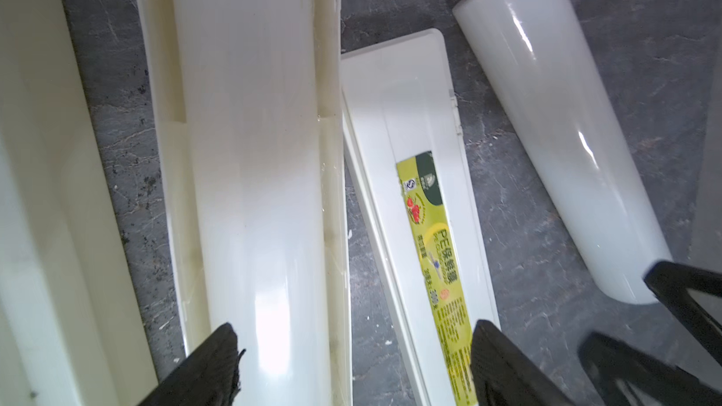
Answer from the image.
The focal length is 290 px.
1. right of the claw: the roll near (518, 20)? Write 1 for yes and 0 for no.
1
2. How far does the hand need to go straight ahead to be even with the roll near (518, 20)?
The approach-axis offset between the TCP and the roll near (518, 20) is 15 cm.
